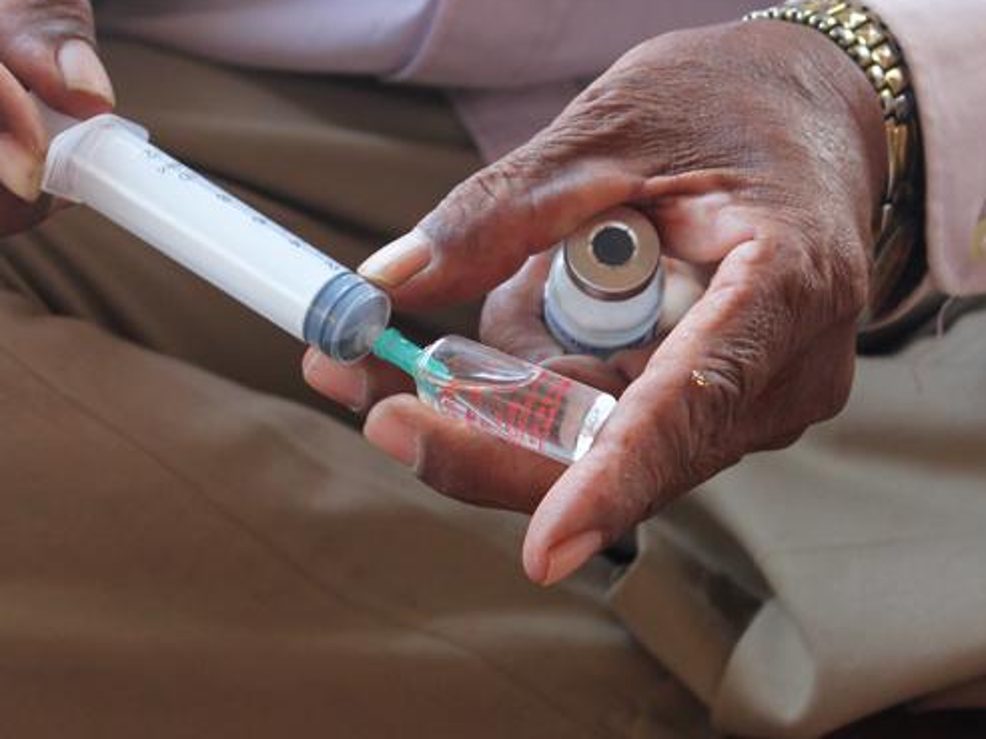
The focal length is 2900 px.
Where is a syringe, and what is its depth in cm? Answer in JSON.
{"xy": [309, 285], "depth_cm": 54.9}
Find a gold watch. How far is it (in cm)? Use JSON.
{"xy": [902, 155], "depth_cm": 63.3}
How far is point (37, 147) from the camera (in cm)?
57.9
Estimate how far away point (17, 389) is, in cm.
64.2
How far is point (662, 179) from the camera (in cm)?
55.6
